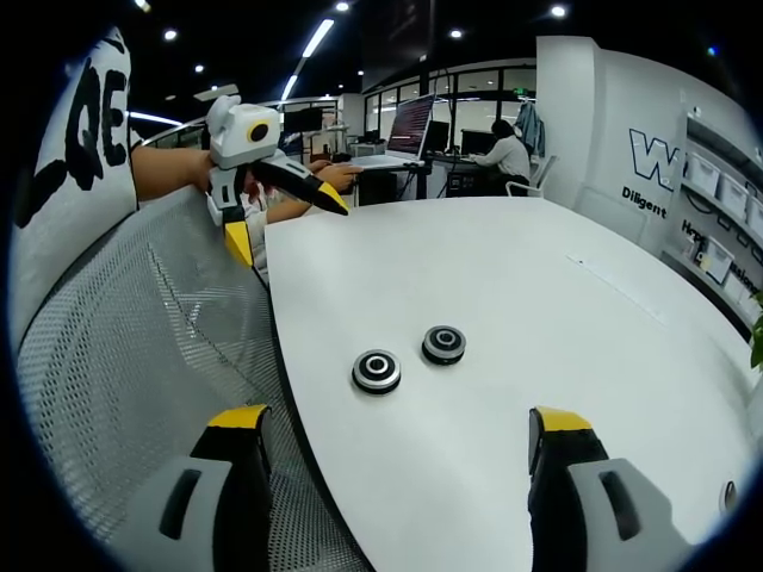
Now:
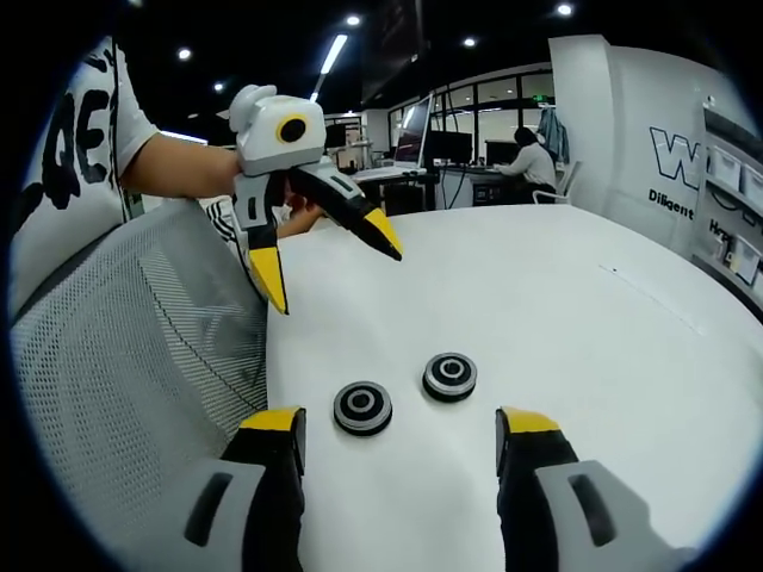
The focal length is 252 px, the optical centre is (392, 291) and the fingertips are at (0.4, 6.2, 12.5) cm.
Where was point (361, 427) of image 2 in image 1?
[378, 386]
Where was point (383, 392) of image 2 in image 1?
[393, 357]
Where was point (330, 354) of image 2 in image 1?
[327, 325]
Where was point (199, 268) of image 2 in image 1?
[207, 253]
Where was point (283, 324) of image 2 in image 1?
[285, 303]
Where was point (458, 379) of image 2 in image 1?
[451, 346]
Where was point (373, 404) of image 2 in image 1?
[387, 367]
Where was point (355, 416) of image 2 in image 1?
[373, 377]
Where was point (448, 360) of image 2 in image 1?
[443, 331]
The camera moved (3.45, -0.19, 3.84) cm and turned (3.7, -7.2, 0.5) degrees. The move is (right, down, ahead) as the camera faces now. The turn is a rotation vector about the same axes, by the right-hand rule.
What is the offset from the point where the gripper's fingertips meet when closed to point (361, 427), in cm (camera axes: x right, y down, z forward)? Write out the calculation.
In image 1: (378, 386)
Lens distortion: large, but it mostly cancels out here
With the camera's turn undone = (378, 386) rotated by (-3.7, 7.2, -0.5) degrees = (411, 405)
Shift in x = 411 − 361 = 50 px
Pixels from centre = 411 − 392 = 19 px
Depth = (focal length × move right − pixels from centre × move ahead) ÷ shift = (252 × 3.45 − 19 × 3.84) ÷ 50 = (869.4 − 72.96) ÷ 50 = 796.44 ÷ 50 = 15.9 cm
Right of the camera ≈ -2.2 cm
Down from the camera ≈ 9.6 cm
Offset = (right, down, depth) − fingertips = (-2.2, 9.6, 15.9) − (0.4, 6.2, 12.5) = (-2.6, 3.4, 3.4) cm
Would closing now pinch that exact spot? no
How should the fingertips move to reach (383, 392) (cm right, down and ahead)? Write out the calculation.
In image 1: (393, 357)
Lens distortion: small
With the camera's turn undone = (393, 357) rotated by (-3.7, 7.2, -0.5) degrees = (426, 375)
Shift in x = 426 − 383 = 43 px
Pixels from centre = 426 − 392 = 34 px
Depth = (focal length × move right − pixels from centre × move ahead) ÷ shift = (252 × 3.45 − 34 × 3.84) ÷ 43 = (869.4 − 130.56) ÷ 43 = 738.84 ÷ 43 = 17.2 cm
Right of the camera ≈ -0.7 cm
Down from the camera ≈ 7.3 cm
Offset = (right, down, depth) − fingertips = (-0.7, 7.3, 17.2) − (0.4, 6.2, 12.5) = (-1.1, 1.1, 4.7) cm
Would closing now pinch that exact spot? no
